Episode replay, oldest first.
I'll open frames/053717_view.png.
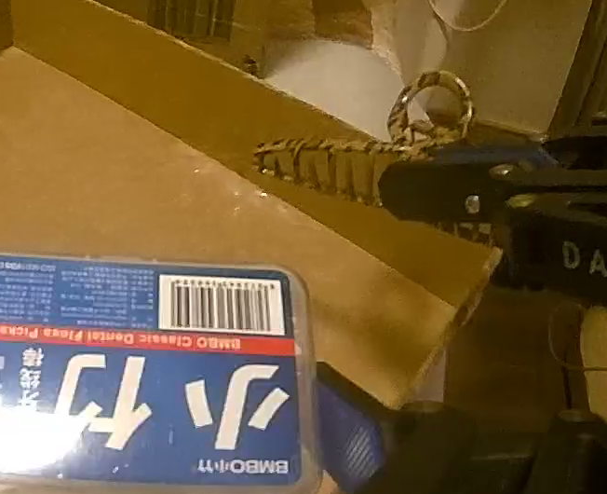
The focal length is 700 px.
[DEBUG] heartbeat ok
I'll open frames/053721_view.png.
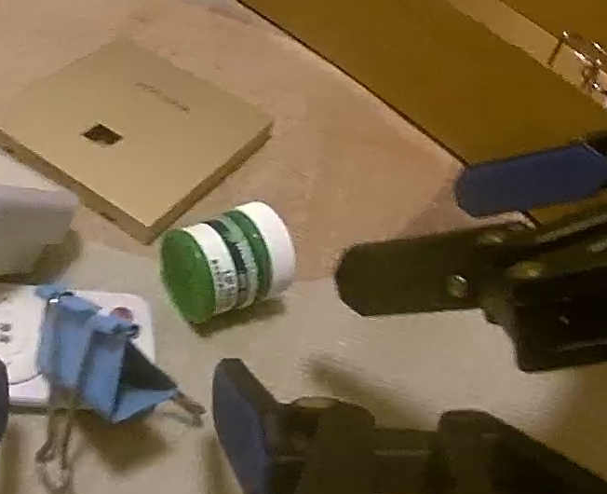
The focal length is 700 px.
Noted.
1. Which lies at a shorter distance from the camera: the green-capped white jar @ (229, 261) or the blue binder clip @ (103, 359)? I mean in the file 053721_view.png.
The blue binder clip
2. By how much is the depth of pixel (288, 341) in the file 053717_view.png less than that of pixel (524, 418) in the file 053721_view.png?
9.6 cm
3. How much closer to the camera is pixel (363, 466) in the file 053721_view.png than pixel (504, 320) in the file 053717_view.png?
95.8 cm
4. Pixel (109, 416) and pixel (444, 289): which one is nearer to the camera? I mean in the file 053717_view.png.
Pixel (109, 416)
